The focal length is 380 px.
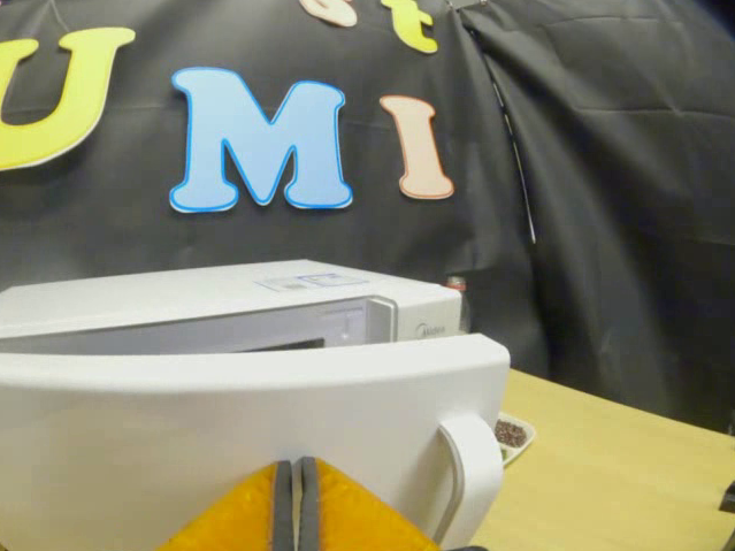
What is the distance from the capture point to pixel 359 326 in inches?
10.51

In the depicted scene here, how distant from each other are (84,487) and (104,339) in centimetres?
9.7

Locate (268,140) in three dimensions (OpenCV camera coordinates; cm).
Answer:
(-16.7, -28.0, 60.8)

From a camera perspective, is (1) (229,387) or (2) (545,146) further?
(2) (545,146)

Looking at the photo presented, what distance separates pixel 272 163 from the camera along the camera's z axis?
0.613 metres

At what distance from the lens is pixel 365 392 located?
5.47 inches

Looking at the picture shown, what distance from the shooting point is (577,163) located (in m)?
1.005

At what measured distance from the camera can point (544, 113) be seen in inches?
39.80

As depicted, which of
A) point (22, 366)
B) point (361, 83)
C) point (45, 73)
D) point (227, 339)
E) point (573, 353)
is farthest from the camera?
point (573, 353)

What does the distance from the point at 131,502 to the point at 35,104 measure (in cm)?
61.6

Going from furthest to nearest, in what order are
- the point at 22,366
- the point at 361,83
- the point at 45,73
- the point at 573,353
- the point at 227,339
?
the point at 573,353 → the point at 361,83 → the point at 45,73 → the point at 227,339 → the point at 22,366

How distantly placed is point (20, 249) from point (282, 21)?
73.6cm

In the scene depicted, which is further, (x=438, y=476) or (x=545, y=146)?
(x=545, y=146)

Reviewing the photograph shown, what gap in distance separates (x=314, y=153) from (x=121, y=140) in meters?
0.357

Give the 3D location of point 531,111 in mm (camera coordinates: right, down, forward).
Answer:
(577, -614, 1028)

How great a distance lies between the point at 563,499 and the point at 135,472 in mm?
457

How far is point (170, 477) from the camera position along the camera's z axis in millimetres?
110

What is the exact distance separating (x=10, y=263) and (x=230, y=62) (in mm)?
550

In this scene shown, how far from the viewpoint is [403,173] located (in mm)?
824

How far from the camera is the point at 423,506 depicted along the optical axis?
154 millimetres

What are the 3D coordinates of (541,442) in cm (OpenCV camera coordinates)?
(27.7, 27.0, 45.8)

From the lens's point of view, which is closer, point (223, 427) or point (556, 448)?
point (223, 427)

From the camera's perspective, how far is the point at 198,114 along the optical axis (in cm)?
51.7
